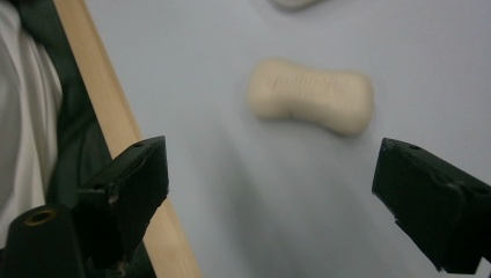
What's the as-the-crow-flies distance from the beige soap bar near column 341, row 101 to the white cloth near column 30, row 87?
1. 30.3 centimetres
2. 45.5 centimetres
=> 1
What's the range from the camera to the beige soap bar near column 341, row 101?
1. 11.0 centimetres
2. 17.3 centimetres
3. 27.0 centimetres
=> 2
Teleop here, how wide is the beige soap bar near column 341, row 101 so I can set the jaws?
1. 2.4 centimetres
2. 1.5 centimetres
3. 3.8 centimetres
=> 3
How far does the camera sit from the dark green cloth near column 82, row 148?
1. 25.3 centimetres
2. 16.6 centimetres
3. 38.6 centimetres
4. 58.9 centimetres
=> 1
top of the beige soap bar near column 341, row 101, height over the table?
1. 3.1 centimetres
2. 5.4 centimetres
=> 1
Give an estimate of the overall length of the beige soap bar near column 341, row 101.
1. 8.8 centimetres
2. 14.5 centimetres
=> 1
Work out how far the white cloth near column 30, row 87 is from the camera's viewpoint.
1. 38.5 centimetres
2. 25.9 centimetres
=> 2
